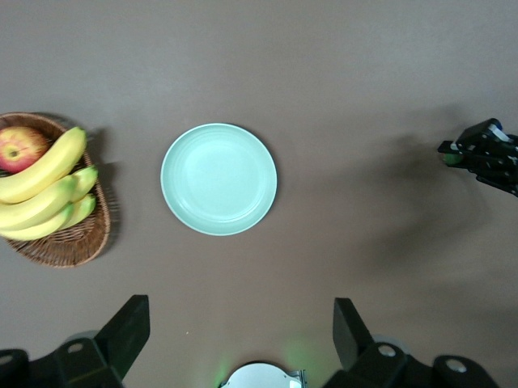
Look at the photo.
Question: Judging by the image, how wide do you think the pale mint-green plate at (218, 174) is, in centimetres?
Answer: 19.7cm.

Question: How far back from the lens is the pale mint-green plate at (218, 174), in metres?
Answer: 0.553m.

